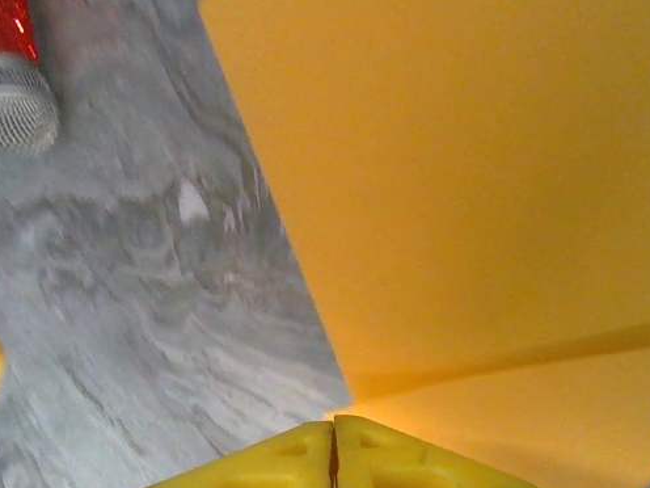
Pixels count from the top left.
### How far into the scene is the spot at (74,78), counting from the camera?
10.8 inches

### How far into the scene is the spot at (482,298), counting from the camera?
4.4 inches

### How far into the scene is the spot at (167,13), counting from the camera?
8.0 inches

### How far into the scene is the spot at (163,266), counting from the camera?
9.4 inches

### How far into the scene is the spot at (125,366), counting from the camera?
11.4 inches

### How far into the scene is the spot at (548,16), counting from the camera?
3.7 inches

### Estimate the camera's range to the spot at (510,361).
4.3 inches

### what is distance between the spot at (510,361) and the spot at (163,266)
6.9 inches

